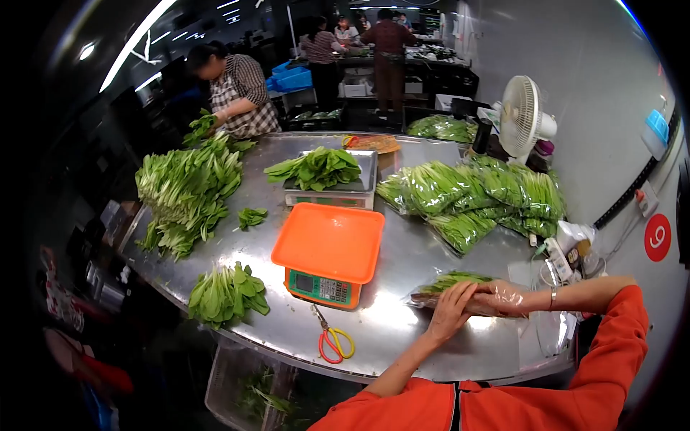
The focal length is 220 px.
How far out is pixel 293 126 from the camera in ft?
6.908

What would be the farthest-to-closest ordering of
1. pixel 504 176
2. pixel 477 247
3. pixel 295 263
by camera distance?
pixel 477 247 → pixel 504 176 → pixel 295 263

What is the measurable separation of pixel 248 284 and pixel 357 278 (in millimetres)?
374

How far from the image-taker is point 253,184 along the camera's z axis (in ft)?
3.365

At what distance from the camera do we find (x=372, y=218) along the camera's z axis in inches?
26.26

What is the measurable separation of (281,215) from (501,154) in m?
1.075

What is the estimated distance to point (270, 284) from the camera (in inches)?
27.08

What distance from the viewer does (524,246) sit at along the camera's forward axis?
0.727 m

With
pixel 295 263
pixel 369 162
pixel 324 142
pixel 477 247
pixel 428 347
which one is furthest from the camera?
pixel 324 142

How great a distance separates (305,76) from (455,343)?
3.105m

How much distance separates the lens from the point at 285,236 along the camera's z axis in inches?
24.92

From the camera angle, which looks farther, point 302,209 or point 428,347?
point 302,209

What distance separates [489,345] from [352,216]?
1.924ft

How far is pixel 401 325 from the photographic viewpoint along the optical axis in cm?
57.7

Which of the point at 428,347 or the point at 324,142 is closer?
the point at 428,347

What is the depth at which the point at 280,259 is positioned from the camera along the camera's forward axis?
1.964ft

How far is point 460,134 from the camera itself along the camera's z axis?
1138 mm

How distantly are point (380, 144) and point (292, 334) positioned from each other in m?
0.932

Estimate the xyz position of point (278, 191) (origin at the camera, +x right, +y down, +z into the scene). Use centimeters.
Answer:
(-35.0, -10.5, 93.7)

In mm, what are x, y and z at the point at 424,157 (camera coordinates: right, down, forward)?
(332, -285, 1036)

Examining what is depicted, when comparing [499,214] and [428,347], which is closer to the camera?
[428,347]

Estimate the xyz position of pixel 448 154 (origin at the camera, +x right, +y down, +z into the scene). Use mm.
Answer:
(454, -307, 1014)

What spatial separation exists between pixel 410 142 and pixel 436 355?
977 millimetres
